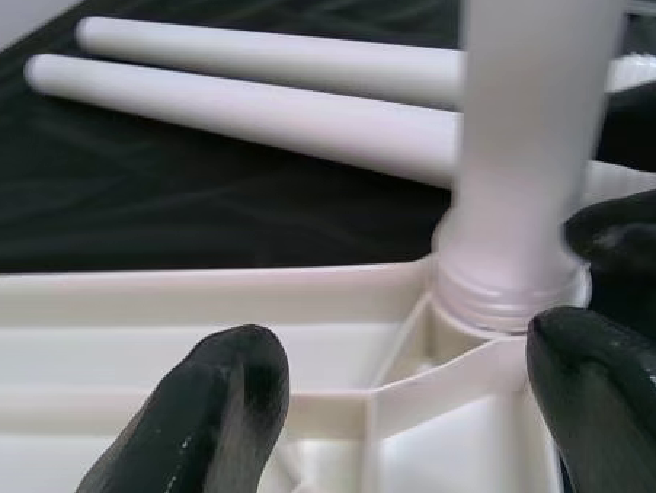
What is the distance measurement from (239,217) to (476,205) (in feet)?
0.560

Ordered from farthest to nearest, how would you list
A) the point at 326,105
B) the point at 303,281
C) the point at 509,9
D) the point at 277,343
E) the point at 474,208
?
the point at 326,105 → the point at 303,281 → the point at 474,208 → the point at 509,9 → the point at 277,343

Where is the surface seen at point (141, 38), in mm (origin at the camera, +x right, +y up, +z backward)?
(-125, 139, -412)

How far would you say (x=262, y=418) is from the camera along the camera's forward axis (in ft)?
0.297

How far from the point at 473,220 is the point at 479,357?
45 millimetres

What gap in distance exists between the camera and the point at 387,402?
0.641ft

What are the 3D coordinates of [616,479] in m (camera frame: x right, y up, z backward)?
(0.035, -0.029, -0.069)

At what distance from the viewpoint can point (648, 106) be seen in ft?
0.556

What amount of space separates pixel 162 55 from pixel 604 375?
0.390 meters

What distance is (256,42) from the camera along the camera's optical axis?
36.7cm

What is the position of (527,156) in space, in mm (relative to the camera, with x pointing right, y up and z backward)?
(52, 23, -155)

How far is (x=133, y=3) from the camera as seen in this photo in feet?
1.742

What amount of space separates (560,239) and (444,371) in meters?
0.057

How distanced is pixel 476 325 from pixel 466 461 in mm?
45

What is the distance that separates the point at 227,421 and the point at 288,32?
42.8 cm

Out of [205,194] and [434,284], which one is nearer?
[434,284]

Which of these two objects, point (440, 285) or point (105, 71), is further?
point (105, 71)

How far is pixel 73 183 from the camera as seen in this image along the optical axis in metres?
0.353

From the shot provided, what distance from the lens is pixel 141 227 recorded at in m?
0.320

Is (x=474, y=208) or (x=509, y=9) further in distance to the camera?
(x=474, y=208)

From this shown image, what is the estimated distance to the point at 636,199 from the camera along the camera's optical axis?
140mm

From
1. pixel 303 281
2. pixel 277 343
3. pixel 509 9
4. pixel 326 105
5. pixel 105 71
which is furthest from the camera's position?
pixel 105 71

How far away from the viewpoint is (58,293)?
24.4 centimetres
